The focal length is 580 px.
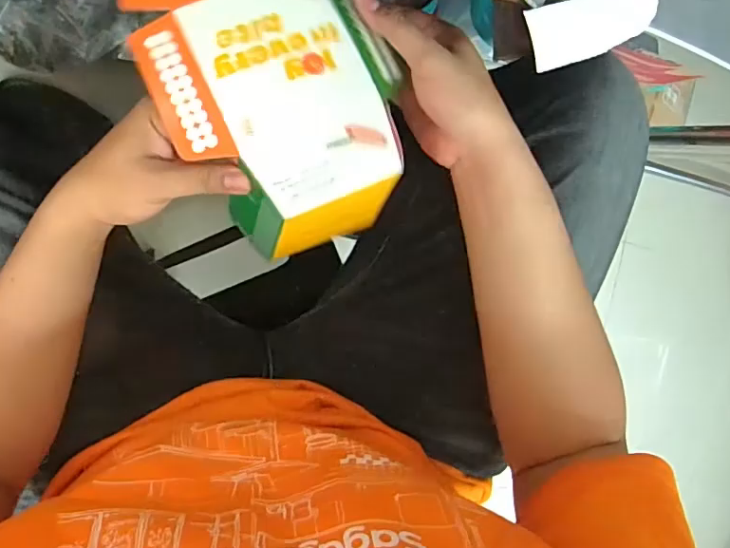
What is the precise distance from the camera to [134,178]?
1.160 ft

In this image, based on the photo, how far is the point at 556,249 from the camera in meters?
0.392

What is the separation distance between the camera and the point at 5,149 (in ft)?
2.286

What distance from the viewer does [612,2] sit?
22.9 cm

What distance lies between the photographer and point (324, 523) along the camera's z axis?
0.990 ft

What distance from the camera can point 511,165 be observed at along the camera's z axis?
38.2 cm

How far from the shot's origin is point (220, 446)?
373 millimetres

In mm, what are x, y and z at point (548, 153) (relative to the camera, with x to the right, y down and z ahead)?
(153, -89, 451)

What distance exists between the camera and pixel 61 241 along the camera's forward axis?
13.93 inches

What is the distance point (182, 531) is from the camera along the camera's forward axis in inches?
10.99
